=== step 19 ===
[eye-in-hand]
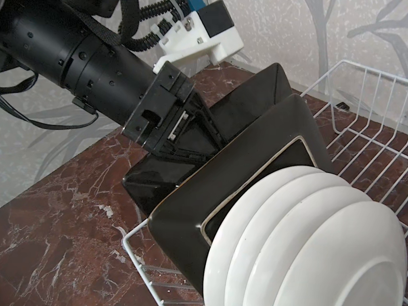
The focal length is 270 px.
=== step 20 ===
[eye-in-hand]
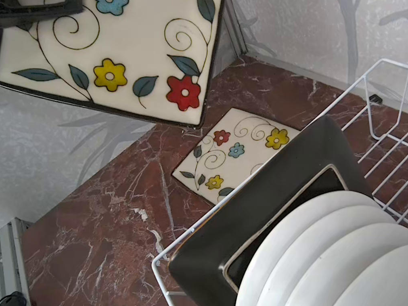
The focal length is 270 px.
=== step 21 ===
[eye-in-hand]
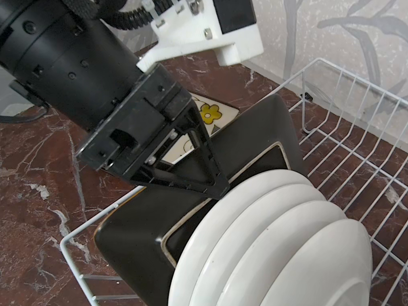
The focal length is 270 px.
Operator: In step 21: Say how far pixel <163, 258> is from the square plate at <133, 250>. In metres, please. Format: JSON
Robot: {"value_m": 0.023}
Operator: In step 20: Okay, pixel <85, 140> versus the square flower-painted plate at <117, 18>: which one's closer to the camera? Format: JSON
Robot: {"value": "square flower-painted plate at <117, 18>"}
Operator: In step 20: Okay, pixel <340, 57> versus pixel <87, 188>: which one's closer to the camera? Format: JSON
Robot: {"value": "pixel <340, 57>"}
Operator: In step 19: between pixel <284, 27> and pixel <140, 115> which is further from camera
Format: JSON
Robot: {"value": "pixel <284, 27>"}
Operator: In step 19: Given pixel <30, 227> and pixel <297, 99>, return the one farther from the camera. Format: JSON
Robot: {"value": "pixel <30, 227>"}
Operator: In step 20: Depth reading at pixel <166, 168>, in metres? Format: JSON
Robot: {"value_m": 0.637}
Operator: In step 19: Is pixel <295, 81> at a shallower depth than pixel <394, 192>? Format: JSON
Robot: {"value": false}
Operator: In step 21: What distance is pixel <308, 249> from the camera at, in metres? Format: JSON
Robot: {"value_m": 0.191}
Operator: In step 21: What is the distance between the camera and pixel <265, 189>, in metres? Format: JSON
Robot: {"value_m": 0.230}
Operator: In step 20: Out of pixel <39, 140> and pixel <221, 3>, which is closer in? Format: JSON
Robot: {"value": "pixel <221, 3>"}
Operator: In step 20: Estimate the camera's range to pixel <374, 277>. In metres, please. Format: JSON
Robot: {"value_m": 0.177}
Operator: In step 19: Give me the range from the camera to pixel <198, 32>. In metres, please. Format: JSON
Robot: {"value_m": 0.260}
